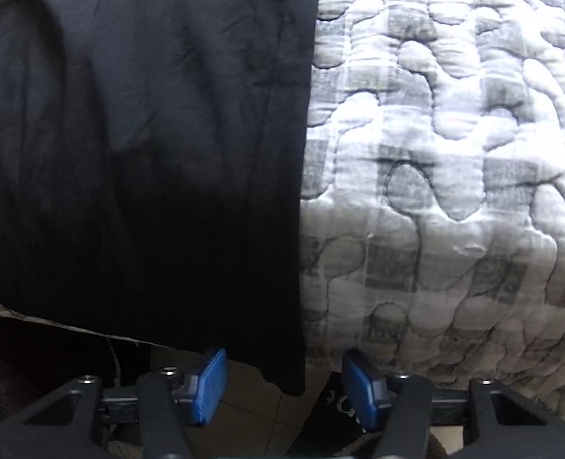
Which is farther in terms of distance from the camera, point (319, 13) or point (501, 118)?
point (319, 13)

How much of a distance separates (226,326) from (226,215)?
1.93 inches

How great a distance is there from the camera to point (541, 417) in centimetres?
6.0

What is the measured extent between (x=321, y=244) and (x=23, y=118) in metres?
0.197

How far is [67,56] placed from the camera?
0.550 feet

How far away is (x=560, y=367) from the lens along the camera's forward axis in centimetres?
11.1

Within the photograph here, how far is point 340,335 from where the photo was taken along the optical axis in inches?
5.28

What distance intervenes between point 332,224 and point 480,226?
4.5 centimetres

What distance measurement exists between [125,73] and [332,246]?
122 millimetres

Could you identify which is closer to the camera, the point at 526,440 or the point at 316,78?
the point at 526,440

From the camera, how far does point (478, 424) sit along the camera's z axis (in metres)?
0.062

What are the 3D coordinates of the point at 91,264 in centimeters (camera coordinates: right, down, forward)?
(-9.1, 1.5, 16.3)

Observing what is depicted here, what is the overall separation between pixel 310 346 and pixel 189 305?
0.173 ft

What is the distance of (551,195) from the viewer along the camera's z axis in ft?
0.307

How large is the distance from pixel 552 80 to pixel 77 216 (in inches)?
7.97

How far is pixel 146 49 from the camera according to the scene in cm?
15.2

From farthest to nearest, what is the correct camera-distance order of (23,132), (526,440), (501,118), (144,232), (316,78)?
(23,132), (144,232), (316,78), (501,118), (526,440)

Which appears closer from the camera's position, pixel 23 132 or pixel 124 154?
pixel 124 154

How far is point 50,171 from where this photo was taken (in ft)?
0.536

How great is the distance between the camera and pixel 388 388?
9.1 centimetres

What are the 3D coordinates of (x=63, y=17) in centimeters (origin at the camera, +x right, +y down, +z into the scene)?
(-13.5, -13.7, 18.0)

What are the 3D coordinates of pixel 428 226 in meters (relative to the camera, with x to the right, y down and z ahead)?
(0.043, -0.002, 0.105)

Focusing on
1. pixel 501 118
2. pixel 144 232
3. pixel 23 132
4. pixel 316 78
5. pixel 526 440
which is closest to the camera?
pixel 526 440
